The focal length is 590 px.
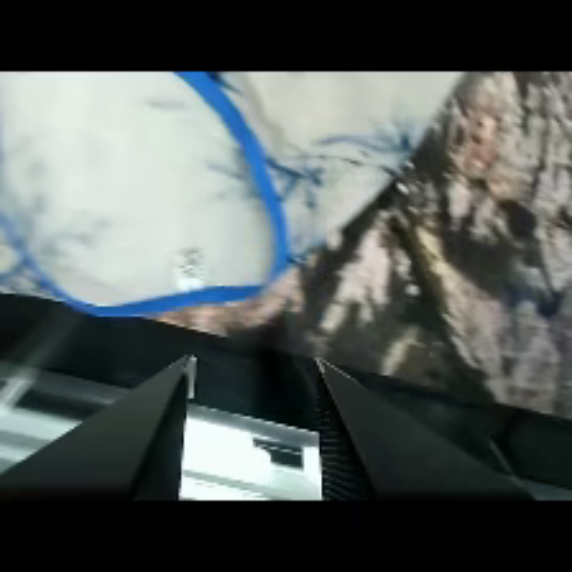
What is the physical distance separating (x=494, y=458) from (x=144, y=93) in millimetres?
262

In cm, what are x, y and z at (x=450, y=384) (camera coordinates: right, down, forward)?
(10.7, 3.7, 31.0)

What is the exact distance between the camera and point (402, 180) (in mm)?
278

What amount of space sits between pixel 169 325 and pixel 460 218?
0.503ft

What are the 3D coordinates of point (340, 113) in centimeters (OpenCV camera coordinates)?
(4.2, -9.1, 26.4)

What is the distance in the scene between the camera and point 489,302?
29.6 cm

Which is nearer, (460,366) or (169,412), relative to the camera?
(169,412)

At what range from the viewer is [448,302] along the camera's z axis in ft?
0.972

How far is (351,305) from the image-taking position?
0.297 meters

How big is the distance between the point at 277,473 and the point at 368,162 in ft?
0.568

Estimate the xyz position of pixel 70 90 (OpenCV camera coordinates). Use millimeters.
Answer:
(-81, -103, 268)

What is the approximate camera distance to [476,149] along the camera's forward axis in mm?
273

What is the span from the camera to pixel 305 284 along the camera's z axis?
294mm

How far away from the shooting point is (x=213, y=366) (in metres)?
0.308

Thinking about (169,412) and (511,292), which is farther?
(511,292)

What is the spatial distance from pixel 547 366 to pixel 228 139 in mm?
200

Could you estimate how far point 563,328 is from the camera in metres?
0.300

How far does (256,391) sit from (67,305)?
10.8 centimetres

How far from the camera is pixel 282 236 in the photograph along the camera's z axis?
285mm

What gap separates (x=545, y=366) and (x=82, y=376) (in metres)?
0.242

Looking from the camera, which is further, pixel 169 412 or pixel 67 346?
pixel 67 346
